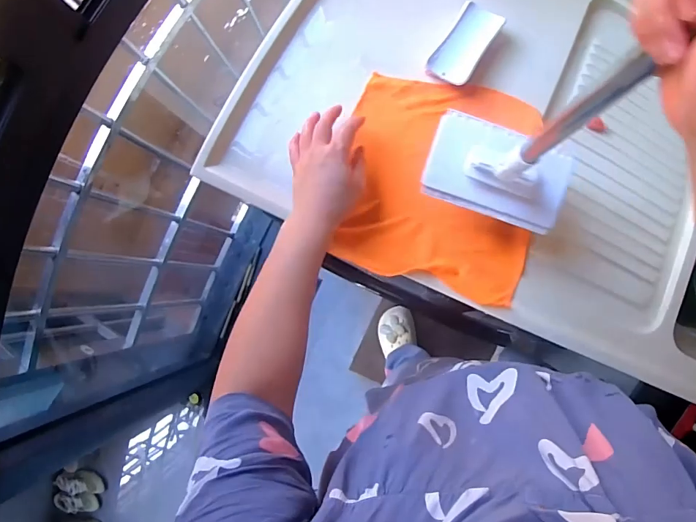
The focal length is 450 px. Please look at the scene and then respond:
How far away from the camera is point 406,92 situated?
1.891 feet

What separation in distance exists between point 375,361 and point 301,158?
92.3 centimetres

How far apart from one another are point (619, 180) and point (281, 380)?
1.683 feet

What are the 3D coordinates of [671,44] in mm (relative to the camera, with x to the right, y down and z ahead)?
(120, -87, 126)

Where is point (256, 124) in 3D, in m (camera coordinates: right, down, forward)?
(-0.132, -0.186, 0.598)

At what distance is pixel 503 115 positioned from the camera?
54.5cm

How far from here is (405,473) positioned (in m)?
0.292

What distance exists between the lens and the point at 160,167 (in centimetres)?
169.1

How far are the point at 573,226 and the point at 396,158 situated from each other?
0.254 meters

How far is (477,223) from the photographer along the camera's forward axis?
555mm

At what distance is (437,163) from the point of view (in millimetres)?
473

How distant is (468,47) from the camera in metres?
0.531

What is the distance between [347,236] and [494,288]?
191mm

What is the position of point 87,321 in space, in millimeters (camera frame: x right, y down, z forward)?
(-717, 157, 1069)

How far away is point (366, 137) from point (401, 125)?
47 mm

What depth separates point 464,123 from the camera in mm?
465

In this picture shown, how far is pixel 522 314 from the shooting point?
0.522m

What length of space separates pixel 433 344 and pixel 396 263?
101.0cm
